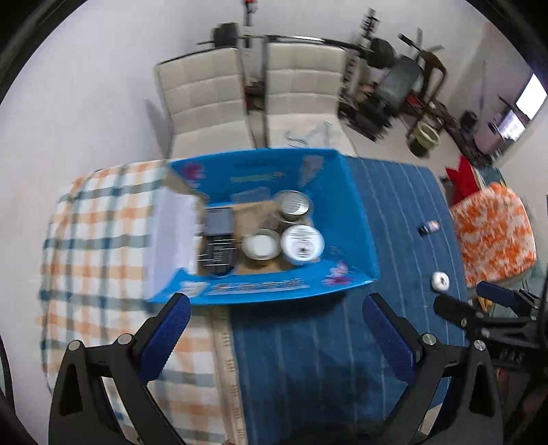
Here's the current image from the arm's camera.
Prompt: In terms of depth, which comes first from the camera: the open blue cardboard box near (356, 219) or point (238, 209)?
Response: the open blue cardboard box near (356, 219)

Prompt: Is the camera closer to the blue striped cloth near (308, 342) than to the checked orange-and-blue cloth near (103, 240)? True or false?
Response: true

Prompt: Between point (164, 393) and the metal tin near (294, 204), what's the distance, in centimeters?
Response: 44.8 centimeters

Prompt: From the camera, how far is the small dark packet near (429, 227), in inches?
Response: 16.6 inches

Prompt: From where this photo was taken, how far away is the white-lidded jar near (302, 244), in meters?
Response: 0.359 meters

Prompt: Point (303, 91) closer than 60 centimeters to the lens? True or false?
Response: false

